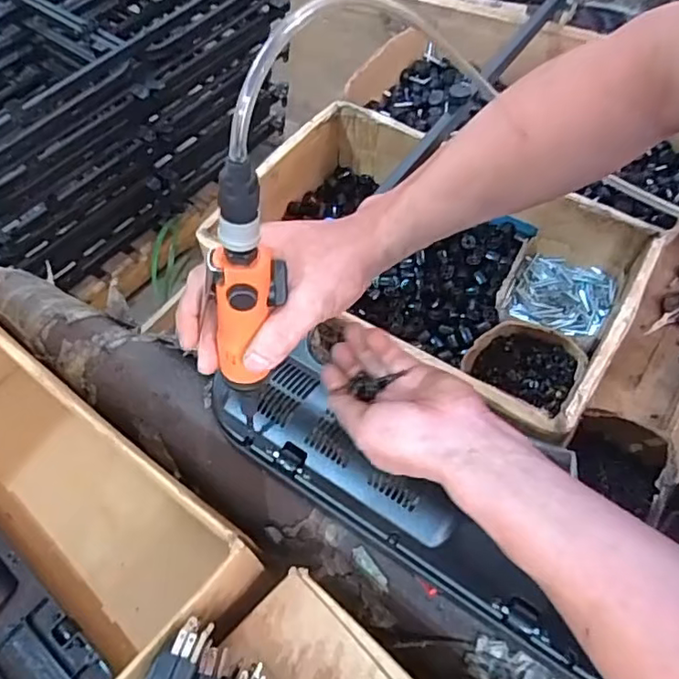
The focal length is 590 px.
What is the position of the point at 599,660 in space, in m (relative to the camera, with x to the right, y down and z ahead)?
(0.159, 0.196, 0.359)

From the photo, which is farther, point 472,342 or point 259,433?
point 472,342

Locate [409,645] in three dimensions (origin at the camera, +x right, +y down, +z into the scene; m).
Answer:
(0.062, 0.269, 0.517)

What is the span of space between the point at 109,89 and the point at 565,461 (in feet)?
4.456

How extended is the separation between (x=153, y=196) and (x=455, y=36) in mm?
1026

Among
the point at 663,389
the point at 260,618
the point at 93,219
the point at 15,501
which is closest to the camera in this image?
the point at 260,618

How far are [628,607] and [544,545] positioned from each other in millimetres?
57

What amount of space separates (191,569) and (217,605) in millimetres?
273

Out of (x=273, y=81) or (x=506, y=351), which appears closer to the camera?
(x=506, y=351)

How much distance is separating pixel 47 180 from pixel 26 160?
0.105 m

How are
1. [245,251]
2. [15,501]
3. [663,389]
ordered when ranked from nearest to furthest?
1. [245,251]
2. [15,501]
3. [663,389]

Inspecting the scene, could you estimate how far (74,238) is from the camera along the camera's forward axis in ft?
5.431

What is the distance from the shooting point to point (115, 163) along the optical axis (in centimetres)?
160.3

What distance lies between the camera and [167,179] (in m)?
1.682

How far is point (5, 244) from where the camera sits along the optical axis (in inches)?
56.75

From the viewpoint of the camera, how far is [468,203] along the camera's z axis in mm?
427

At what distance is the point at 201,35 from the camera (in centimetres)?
160.5

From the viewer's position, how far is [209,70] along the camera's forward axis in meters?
1.700

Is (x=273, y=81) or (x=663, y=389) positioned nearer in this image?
(x=663, y=389)

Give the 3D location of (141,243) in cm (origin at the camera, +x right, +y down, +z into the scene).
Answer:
(-60.2, -29.1, 178.6)

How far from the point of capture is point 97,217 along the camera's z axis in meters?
1.678

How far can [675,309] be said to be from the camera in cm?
94.6

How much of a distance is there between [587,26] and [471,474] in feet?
3.096
